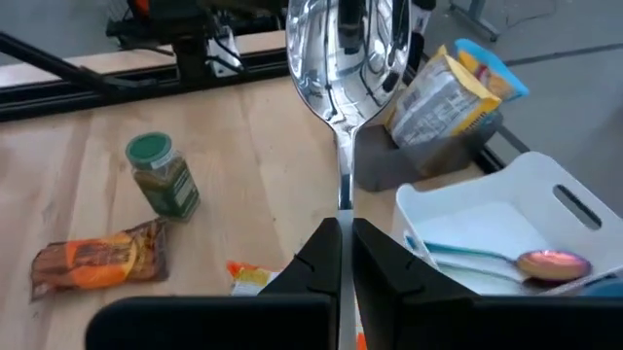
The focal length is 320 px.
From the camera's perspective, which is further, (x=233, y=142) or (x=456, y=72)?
(x=233, y=142)

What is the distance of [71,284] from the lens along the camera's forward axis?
30.6 cm

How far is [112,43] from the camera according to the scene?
2.217 metres

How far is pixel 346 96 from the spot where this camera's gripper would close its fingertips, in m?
0.046

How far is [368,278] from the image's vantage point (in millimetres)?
76

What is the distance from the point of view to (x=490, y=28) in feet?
8.384

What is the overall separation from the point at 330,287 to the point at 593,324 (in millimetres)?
38

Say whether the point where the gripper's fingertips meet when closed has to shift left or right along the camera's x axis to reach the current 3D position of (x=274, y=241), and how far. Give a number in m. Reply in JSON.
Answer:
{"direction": "left", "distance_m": 0.056}

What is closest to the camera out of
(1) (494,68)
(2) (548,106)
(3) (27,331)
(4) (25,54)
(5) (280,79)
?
(3) (27,331)

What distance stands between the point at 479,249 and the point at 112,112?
0.572 meters

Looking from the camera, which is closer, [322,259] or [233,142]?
[322,259]

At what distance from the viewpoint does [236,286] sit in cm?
29.2

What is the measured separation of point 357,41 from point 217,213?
323 millimetres

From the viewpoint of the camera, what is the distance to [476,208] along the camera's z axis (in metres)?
0.395

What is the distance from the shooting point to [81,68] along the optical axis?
48.0cm

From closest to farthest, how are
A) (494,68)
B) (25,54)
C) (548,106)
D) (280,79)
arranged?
(494,68) → (25,54) → (280,79) → (548,106)

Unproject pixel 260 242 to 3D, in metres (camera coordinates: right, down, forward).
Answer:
(-0.061, 0.076, 0.362)

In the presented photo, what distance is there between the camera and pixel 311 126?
49.6cm

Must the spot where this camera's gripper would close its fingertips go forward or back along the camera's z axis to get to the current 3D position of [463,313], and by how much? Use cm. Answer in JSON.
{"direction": "back", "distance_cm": 7.2}

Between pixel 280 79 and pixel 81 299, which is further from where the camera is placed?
pixel 280 79

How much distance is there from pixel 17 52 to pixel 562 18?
376.2cm

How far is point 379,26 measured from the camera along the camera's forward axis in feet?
0.354

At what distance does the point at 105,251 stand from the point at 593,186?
1.994 meters

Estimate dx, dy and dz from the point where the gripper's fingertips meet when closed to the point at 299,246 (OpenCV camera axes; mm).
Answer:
(-26, 61, 250)

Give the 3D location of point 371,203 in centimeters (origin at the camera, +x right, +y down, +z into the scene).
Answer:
(7.4, 3.4, 40.2)

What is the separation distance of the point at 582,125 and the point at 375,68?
7.680 ft

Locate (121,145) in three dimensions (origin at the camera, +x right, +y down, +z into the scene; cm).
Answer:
(-28.4, -4.7, 46.3)
